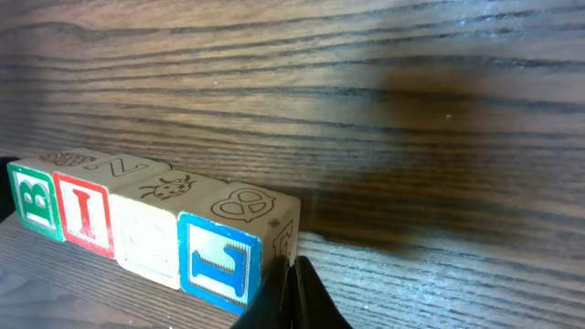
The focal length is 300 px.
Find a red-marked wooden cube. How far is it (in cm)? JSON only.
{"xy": [86, 183], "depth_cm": 10.5}
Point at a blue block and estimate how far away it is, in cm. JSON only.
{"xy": [220, 250], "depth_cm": 8.7}
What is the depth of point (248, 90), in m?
0.104
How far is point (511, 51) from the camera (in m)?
0.073
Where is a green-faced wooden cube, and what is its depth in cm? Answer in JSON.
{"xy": [29, 170], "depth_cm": 11.6}
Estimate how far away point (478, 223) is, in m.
0.086
